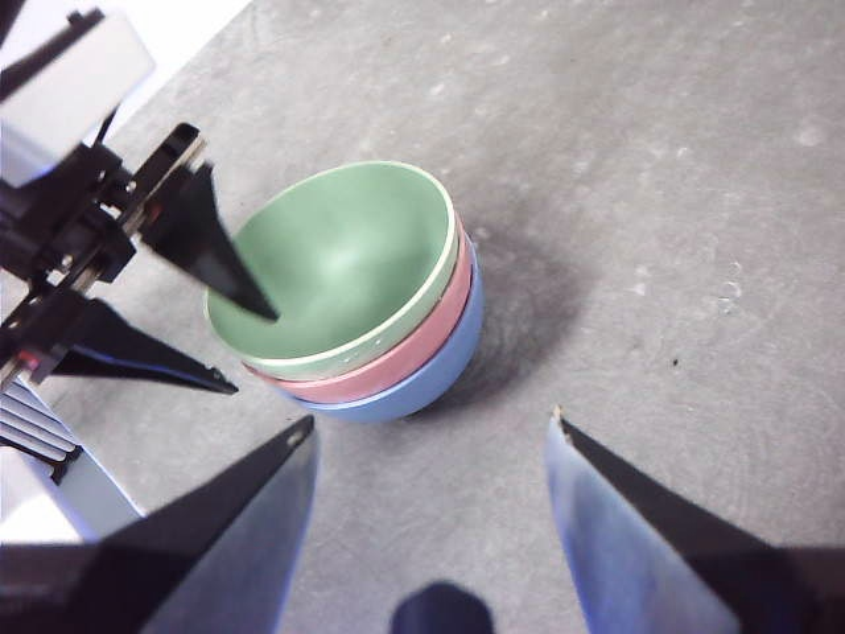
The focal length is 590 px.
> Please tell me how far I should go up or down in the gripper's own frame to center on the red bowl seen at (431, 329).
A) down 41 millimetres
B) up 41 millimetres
A) down 41 millimetres
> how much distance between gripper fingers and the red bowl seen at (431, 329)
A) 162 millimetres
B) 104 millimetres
A) 162 millimetres
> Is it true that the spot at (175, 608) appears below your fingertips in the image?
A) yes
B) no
A) yes
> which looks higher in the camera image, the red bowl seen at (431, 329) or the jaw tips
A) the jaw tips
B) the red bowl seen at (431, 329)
B) the red bowl seen at (431, 329)
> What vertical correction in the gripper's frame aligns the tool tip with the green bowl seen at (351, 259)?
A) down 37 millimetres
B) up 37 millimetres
A) down 37 millimetres
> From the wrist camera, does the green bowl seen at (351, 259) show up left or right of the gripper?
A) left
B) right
A) left
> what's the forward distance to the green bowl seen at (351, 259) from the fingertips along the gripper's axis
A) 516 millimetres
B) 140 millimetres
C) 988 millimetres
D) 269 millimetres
D) 269 millimetres
